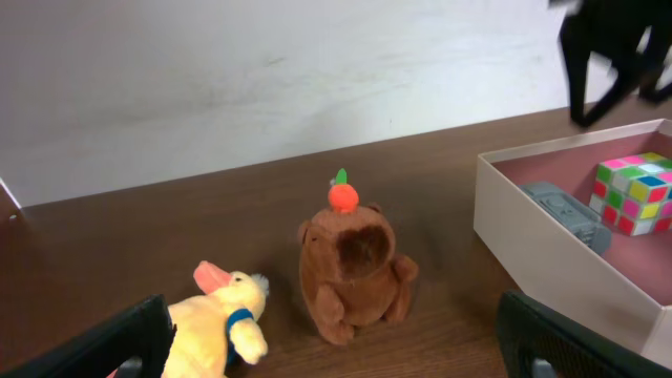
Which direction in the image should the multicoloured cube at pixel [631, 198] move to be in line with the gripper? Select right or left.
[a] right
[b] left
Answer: b
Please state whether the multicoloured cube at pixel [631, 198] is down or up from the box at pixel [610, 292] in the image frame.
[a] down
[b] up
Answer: b
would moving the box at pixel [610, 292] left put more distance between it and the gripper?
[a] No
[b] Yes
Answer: a
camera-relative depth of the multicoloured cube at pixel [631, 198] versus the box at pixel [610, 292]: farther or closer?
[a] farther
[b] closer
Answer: a
